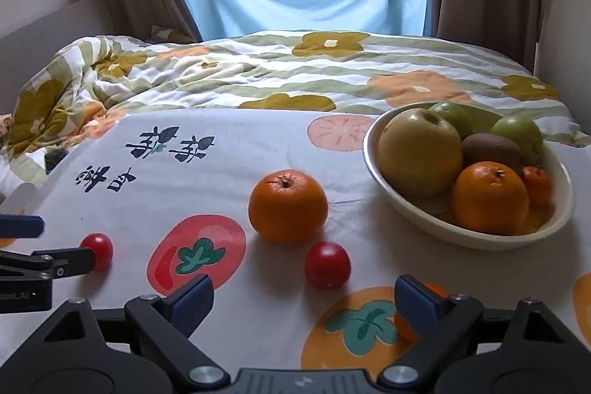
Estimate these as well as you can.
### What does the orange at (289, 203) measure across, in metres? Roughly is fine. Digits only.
0.06

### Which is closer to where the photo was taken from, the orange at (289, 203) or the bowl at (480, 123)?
orange

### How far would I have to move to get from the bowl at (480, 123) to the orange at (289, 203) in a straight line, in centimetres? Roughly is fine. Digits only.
24

